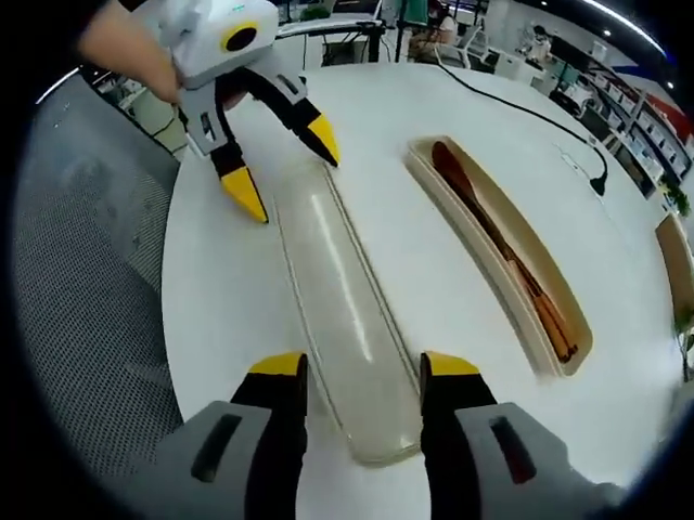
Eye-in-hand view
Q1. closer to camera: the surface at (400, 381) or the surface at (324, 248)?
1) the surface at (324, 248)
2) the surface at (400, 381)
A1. 2) the surface at (400, 381)

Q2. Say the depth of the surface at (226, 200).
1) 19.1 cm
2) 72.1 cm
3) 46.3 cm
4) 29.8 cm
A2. 1) 19.1 cm

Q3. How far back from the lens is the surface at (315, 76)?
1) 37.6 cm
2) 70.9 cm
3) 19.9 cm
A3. 1) 37.6 cm

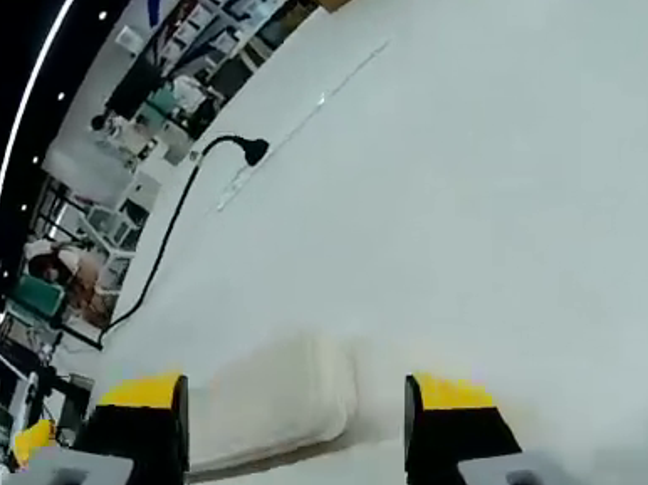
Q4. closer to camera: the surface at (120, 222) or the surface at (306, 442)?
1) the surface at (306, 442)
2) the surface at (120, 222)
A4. 1) the surface at (306, 442)

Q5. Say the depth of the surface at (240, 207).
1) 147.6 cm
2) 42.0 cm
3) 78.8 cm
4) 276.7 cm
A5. 2) 42.0 cm

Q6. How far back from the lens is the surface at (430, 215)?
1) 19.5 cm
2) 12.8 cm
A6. 1) 19.5 cm

